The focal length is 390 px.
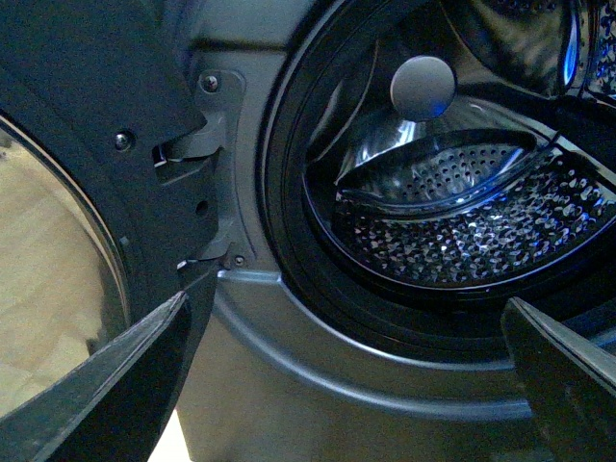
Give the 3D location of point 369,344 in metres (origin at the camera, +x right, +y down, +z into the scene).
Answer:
(0.058, 0.101, 0.360)

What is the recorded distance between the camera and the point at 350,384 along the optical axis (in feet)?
1.26

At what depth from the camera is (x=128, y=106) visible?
178mm

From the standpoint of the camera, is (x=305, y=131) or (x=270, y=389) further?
(x=270, y=389)

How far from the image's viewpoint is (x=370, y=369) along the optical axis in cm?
37.3

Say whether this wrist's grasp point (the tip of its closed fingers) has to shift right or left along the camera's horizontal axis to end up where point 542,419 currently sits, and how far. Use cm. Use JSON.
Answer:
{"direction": "right", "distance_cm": 4.1}

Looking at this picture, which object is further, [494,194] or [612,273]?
[494,194]

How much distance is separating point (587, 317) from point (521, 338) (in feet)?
1.12

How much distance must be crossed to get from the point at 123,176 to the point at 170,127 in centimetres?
4.0

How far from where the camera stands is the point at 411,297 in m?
0.40

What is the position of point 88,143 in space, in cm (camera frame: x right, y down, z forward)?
(-9.4, -4.0, 16.3)

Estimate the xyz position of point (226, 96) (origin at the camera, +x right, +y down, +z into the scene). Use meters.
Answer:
(-0.051, -0.088, 0.241)

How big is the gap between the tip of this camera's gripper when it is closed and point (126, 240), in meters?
0.14

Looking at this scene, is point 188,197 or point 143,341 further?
point 188,197

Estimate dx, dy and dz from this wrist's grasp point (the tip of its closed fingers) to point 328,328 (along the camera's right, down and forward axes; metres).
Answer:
(0.009, 0.066, 0.248)

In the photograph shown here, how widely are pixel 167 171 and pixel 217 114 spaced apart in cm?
5.3

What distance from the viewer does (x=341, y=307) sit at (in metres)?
0.35

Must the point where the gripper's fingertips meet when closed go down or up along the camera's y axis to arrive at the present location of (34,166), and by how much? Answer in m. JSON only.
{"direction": "up", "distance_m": 0.046}

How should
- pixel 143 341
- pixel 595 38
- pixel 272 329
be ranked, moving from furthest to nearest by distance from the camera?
pixel 595 38, pixel 272 329, pixel 143 341

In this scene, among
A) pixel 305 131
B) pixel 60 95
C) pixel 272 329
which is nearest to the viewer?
pixel 60 95

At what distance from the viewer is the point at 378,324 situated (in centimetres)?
35.8

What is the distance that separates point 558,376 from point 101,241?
186 millimetres

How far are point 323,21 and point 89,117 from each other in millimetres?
136

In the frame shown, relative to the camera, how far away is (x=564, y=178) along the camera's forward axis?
633 mm

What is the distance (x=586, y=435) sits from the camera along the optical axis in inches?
2.83

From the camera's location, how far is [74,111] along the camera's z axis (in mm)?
155

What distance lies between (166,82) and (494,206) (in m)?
0.67
